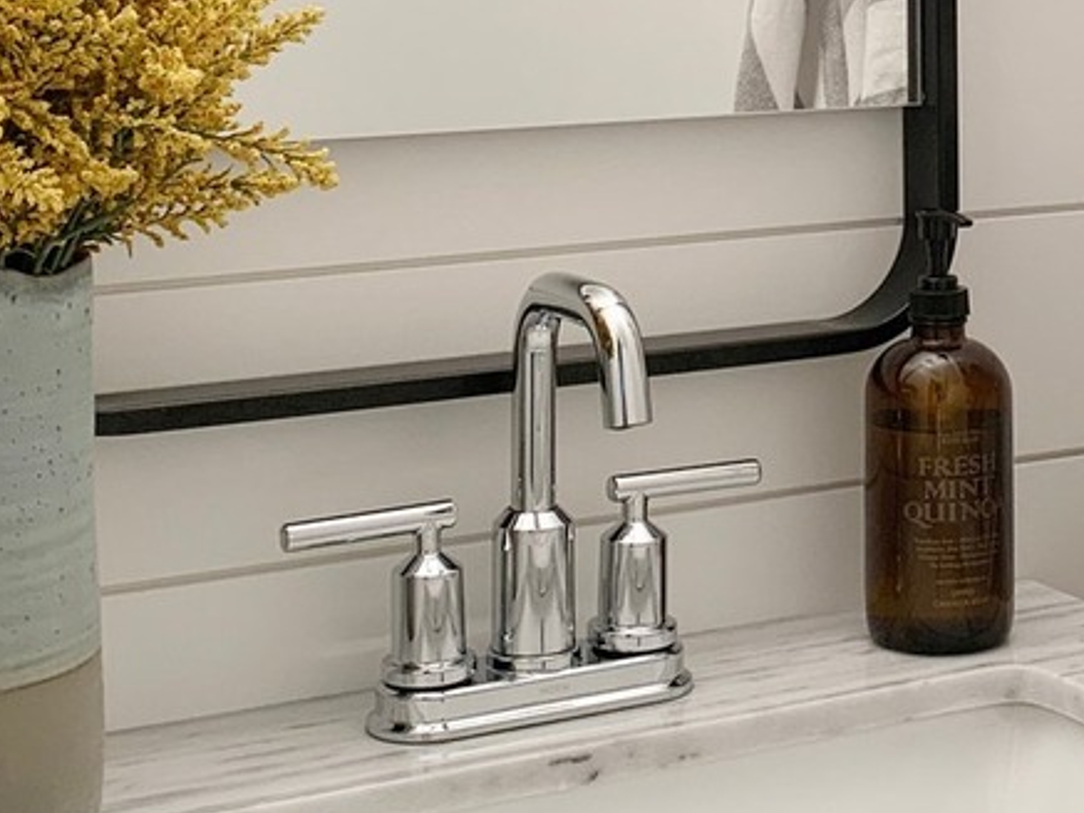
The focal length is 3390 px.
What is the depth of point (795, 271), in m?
1.678
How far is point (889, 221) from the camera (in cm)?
170.4
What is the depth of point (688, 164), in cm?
164.8
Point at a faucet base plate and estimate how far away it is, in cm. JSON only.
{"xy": [527, 697], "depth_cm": 151.6}
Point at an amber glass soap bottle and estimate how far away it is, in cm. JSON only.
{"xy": [941, 474], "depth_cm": 158.4}
